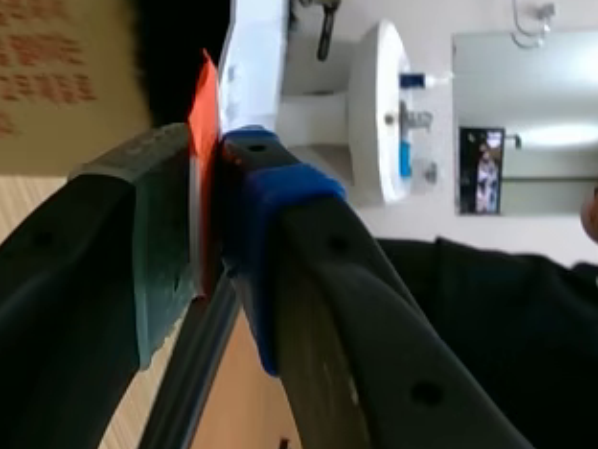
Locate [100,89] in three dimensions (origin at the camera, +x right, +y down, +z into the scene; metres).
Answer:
(-0.039, -0.027, 0.145)

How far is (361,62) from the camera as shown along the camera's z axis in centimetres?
218.2

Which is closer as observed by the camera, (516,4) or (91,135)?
(91,135)

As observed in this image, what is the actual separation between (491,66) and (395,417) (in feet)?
8.513

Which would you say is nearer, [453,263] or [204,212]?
[204,212]

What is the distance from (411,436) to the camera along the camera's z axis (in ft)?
0.208

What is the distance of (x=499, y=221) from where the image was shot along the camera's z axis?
2.576m

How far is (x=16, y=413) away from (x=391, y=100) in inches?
90.40

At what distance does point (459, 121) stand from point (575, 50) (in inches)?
17.60

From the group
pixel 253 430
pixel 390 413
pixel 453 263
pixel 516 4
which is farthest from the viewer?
pixel 516 4

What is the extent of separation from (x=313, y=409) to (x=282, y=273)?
18 millimetres

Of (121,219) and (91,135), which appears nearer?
(121,219)

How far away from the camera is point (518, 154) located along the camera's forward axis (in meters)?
2.614

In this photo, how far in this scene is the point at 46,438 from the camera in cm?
8.0

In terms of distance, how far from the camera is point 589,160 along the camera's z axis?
8.538 ft

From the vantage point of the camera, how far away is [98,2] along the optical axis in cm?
13.1

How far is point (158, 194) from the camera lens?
0.104 metres

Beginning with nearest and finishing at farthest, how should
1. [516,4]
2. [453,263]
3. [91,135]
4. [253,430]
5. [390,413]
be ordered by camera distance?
[390,413], [91,135], [253,430], [453,263], [516,4]

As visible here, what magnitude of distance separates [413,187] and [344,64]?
476 mm

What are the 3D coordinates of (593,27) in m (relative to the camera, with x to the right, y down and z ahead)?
(0.944, -0.629, 2.357)

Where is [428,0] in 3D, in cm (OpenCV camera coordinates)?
(43.6, -75.2, 246.7)

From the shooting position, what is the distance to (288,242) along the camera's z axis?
0.094 metres

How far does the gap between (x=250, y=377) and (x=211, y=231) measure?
526mm
